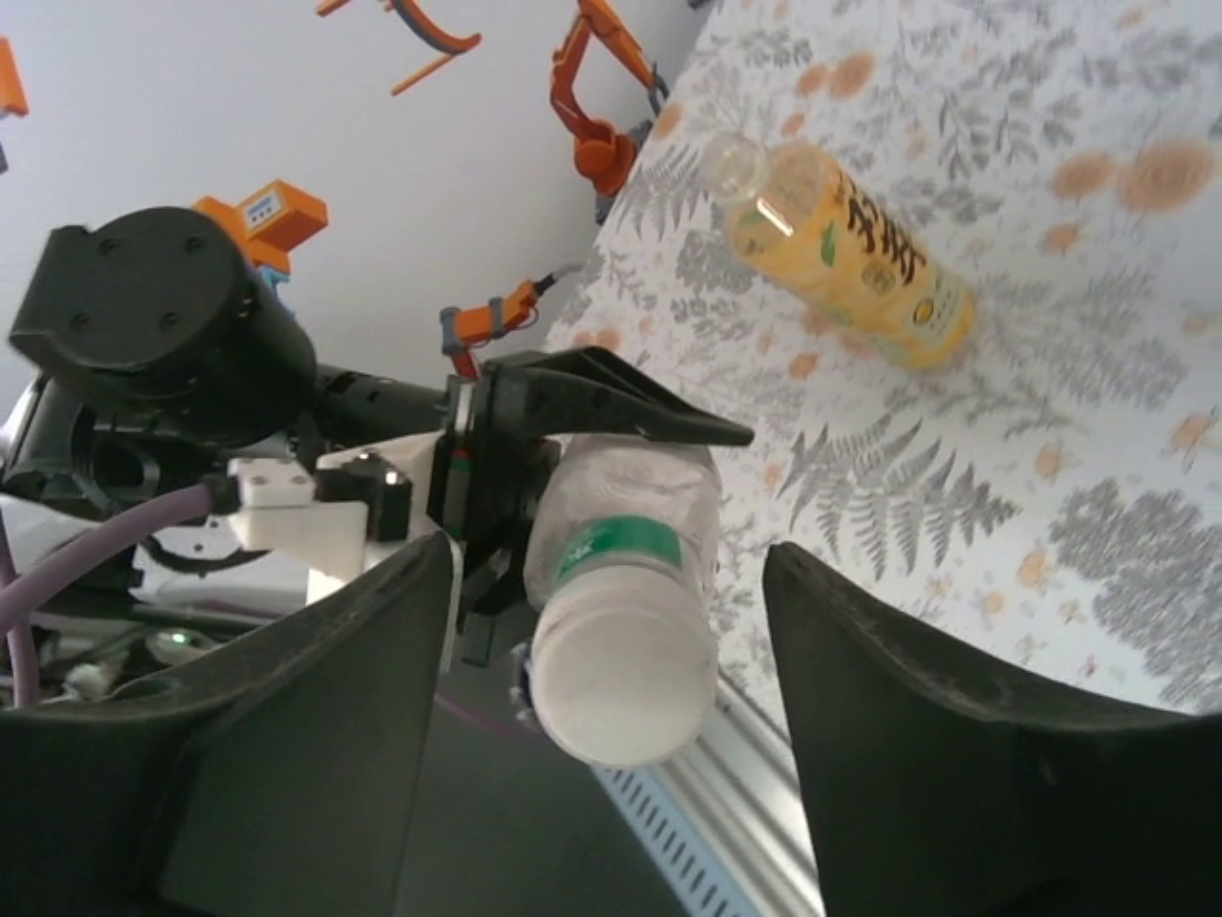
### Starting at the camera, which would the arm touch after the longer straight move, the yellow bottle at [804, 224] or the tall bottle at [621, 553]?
the yellow bottle

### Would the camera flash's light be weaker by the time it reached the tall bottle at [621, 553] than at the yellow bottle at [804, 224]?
no

